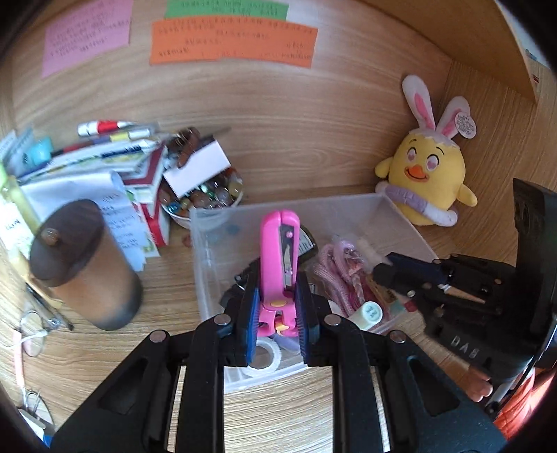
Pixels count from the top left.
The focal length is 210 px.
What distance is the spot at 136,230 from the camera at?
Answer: 20.0 centimetres
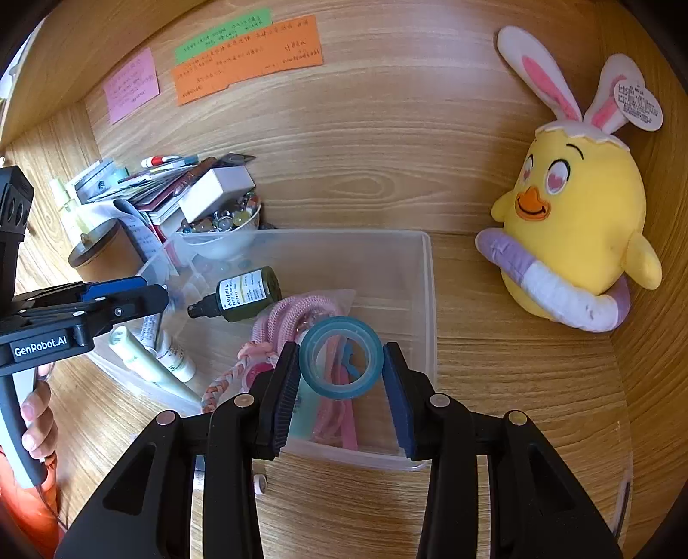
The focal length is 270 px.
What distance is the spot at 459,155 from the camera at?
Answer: 24.1 centimetres
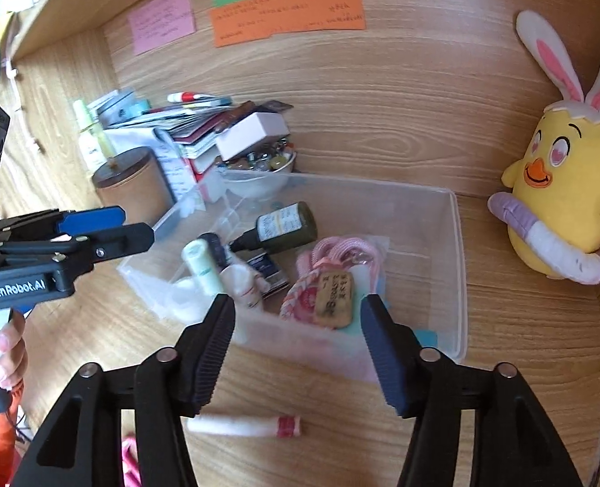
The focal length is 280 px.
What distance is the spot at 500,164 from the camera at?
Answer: 27.9 centimetres
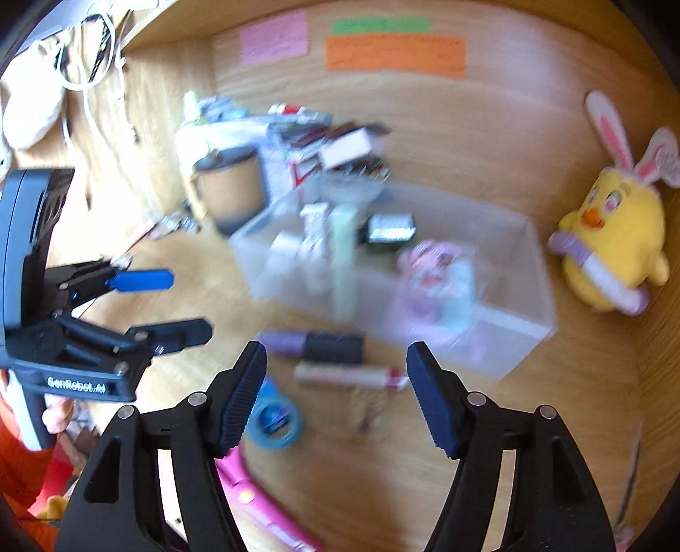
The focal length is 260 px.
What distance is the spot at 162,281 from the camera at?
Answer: 18.7 centimetres
